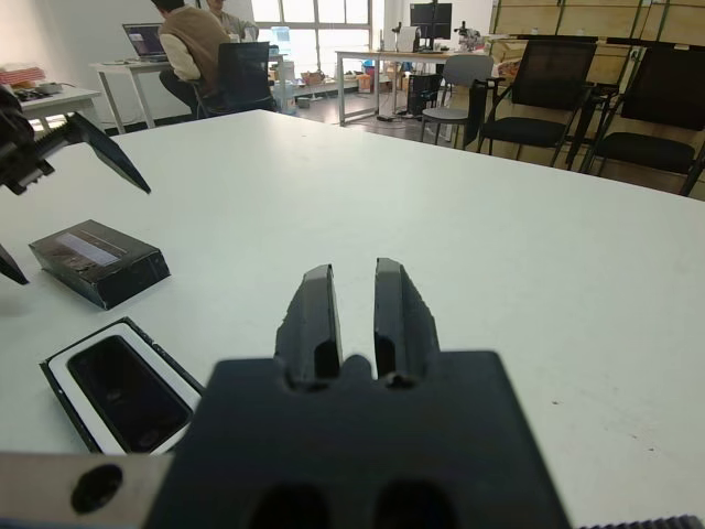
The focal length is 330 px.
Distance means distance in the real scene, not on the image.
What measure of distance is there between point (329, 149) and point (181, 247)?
34.9 centimetres

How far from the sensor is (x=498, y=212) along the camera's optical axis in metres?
0.375

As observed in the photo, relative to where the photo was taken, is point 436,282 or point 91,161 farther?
point 91,161

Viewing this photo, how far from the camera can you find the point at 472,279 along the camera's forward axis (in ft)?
0.899

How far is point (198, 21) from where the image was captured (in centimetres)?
183.0

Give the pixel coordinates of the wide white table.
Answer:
[574,254]

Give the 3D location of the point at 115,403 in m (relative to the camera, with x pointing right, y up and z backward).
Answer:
(-0.121, -0.059, -0.157)

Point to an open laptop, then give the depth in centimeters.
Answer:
(141, 39), 235.7 centimeters

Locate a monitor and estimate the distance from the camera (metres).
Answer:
(429, 17), 3.131 metres

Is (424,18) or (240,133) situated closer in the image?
(240,133)

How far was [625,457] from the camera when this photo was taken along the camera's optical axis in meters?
0.156

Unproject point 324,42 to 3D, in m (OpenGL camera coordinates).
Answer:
(-0.521, 3.138, -4.251)

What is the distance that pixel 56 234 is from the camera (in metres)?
0.287

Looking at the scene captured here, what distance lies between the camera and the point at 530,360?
0.205 m

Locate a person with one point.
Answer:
(194, 39)

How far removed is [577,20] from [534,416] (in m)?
2.647

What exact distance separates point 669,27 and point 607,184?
2071 millimetres

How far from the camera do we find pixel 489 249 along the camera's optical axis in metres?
0.311

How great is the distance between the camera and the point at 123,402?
0.518ft

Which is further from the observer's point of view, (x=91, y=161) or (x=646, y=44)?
(x=646, y=44)

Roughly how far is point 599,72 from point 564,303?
2.418 metres
